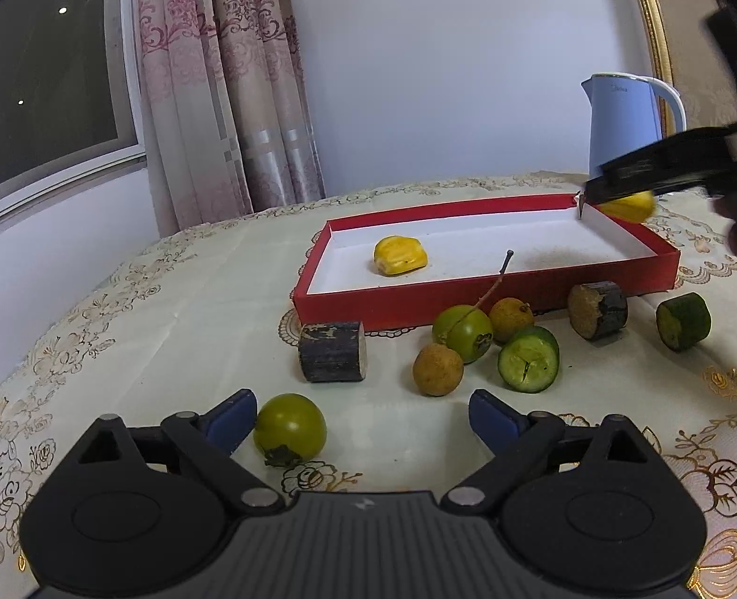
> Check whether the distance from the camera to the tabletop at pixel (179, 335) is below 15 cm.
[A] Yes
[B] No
B
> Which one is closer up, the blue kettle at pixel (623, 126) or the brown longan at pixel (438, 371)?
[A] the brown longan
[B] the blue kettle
A
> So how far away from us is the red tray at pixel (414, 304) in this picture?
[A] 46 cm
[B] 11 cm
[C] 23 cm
C
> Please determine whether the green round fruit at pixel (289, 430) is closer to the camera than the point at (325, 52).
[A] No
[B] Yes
B
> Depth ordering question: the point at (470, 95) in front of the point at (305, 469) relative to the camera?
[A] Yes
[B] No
B
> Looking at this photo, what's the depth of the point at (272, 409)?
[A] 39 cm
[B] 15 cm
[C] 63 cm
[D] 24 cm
B
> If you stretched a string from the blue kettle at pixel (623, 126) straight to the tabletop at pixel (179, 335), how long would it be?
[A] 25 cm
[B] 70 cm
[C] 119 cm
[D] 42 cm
B
